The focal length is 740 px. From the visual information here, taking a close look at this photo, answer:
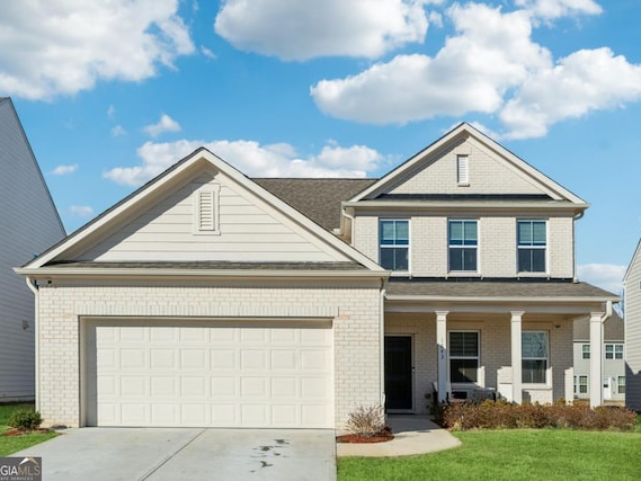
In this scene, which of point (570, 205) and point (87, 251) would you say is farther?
point (570, 205)

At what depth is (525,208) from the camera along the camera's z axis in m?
21.4

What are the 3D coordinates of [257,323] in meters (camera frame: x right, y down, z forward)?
(-1.37, 1.81, 16.05)

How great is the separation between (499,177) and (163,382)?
11616 mm

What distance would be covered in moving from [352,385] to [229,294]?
10.7ft

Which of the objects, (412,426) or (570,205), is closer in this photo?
(412,426)

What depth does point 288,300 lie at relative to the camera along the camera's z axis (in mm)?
15909

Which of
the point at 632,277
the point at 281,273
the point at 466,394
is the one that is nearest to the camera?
the point at 281,273

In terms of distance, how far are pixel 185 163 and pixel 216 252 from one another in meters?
2.05

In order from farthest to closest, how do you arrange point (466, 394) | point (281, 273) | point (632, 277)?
point (632, 277) > point (466, 394) > point (281, 273)

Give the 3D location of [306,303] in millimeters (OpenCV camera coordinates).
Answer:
(-290, 1357, 15888)

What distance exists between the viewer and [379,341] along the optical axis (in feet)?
51.6

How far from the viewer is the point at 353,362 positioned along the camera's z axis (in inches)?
618

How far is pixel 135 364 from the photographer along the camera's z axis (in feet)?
52.3

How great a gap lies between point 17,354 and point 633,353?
22.6 m

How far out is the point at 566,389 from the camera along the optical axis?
21207mm

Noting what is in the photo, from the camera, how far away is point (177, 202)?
16.4 metres

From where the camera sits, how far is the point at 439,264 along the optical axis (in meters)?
21.4

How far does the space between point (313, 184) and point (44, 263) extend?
1262 cm

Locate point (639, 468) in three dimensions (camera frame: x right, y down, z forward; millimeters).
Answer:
(5380, 3841, 12392)

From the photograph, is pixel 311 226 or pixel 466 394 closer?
pixel 311 226

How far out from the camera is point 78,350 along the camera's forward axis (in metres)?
15.7

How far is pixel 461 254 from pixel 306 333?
728cm
